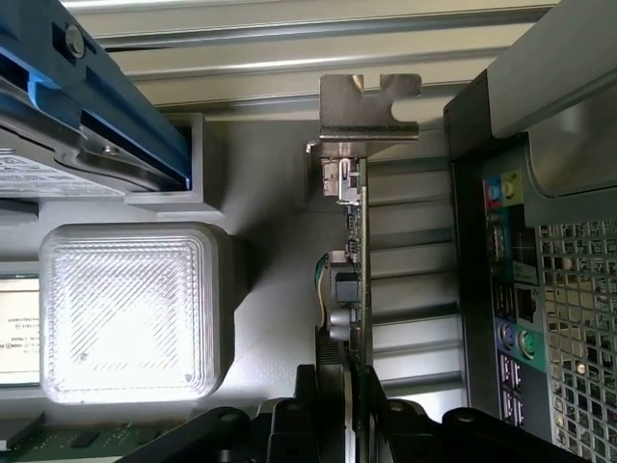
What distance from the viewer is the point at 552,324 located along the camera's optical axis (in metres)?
0.146

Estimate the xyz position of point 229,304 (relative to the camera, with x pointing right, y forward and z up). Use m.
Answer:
(-0.013, 0.065, -0.012)

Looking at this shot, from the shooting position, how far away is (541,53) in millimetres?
122

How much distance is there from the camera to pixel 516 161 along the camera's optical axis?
0.530 ft

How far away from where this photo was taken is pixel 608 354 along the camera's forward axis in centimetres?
12.1

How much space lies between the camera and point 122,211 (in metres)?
0.192

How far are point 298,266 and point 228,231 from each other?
4.0 centimetres

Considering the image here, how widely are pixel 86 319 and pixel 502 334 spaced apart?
183 millimetres

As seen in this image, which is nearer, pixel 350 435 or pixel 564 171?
pixel 350 435

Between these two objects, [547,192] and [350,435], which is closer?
[350,435]

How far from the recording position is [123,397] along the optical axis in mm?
58

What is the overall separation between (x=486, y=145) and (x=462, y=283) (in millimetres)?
71

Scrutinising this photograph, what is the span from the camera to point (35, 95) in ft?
0.224

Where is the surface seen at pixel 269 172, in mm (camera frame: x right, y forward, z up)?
(-20, 198, 33)

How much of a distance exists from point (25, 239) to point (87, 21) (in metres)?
0.121

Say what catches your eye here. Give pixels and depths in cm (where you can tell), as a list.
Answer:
- blue-railed tray [88, 106]: 8.5 cm
- white ribbed block [130, 313]: 5.6 cm
- gpu [352, 241]
- silver end bracket [371, 106]

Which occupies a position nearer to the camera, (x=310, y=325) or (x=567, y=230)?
(x=567, y=230)

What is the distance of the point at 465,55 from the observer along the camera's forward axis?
0.210 metres
